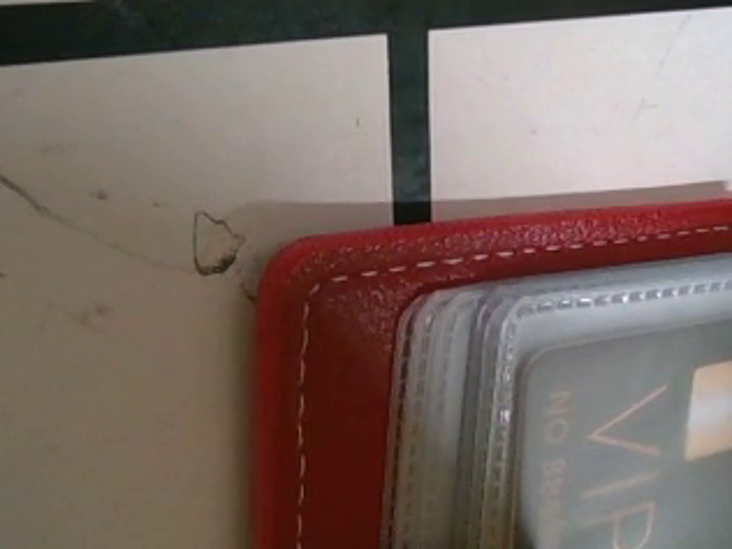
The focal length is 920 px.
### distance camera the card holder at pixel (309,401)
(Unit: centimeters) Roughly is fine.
8 centimetres

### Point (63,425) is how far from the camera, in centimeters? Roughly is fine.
7 centimetres

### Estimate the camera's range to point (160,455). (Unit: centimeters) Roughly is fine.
8 centimetres

